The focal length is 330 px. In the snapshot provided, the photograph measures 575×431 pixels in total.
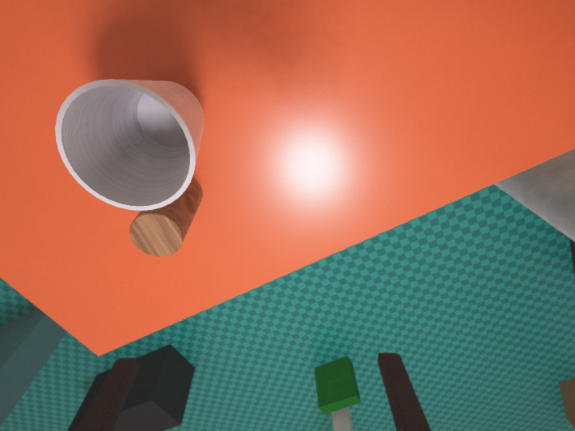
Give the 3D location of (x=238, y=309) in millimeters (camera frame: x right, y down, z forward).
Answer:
(-242, 463, 1645)

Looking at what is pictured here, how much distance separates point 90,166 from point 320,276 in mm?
1413

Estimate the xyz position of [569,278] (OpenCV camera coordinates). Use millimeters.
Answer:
(1349, 300, 1597)

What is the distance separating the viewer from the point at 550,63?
0.833ft

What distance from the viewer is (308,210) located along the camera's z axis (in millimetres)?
311

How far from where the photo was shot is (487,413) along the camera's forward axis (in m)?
2.131

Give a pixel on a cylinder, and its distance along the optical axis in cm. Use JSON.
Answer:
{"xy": [166, 223], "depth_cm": 23.0}

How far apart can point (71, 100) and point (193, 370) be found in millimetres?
1922

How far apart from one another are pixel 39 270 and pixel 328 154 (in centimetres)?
31.0

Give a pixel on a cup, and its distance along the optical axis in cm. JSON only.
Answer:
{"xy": [131, 140], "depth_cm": 25.0}

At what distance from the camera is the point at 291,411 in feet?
6.800

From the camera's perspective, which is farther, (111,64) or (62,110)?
(111,64)

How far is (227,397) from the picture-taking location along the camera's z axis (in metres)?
1.986

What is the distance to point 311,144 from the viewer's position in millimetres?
280

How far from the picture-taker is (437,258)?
4.989 ft

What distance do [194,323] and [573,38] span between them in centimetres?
173.1

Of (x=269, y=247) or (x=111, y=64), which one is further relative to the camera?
(x=269, y=247)

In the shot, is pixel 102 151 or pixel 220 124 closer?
pixel 102 151

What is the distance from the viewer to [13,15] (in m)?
0.231
